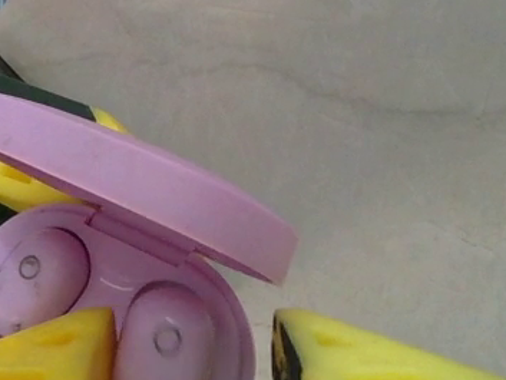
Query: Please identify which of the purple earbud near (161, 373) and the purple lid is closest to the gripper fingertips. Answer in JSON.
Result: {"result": "purple earbud"}
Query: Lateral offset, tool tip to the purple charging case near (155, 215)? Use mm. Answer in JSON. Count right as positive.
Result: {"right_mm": -5}
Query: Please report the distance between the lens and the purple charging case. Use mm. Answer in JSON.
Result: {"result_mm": 70}
